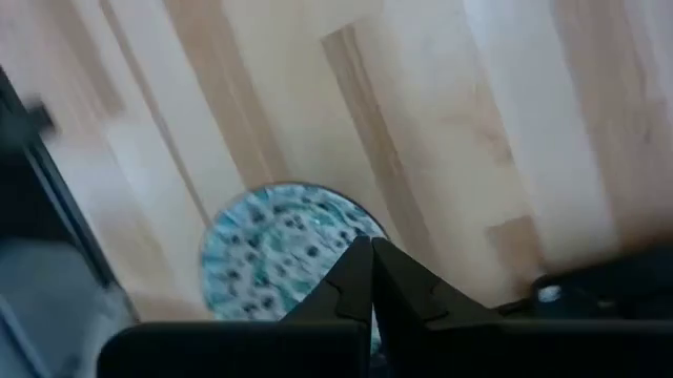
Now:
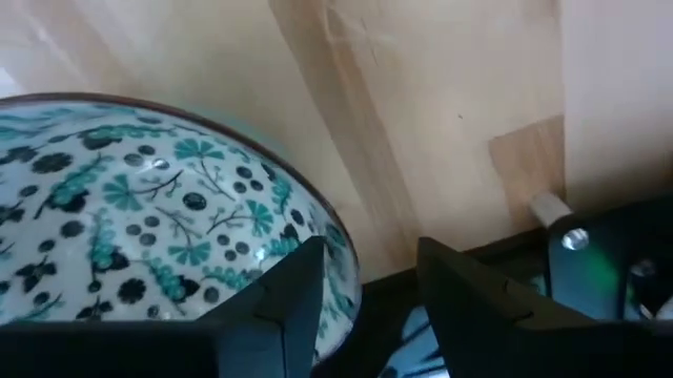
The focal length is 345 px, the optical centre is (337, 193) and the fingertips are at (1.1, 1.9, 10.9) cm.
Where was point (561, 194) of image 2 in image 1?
[544, 270]
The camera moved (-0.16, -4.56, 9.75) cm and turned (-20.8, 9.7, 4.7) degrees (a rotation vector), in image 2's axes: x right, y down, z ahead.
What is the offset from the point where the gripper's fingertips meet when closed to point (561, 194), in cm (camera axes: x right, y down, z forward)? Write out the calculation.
In image 1: (544, 270)
Lens distortion: small
Without the rotation = (544, 270) rotated by (20.8, -9.7, -4.7) degrees = (470, 128)
Disparity in x = 470 - 561 = -91 px
Pixels from centre = 470 - 337 = 133 px
Depth = (focal length · move right - pixels from centre · move ahead) / disparity = (345 · (-0.16) - 133 · 9.75) / (-91) = (-55.2 - 1296.75) / (-91) = -1351.95 / (-91) = 14.9 cm
Right of the camera = (x - centre x) · depth / focal length = (561 - 337) · 14.9 / 345 = 9.7 cm
Down from the camera = (y - centre y) · depth / focal length = (194 - 193) · 14.9 / 345 = 0.0 cm
From the fingertips = (right, down, depth) - fingertips = (9.7, 0.0, 14.9) - (1.1, 1.9, 10.9) = (8.6, -1.9, 4.0) cm
Would closing now pinch that exact spot? no
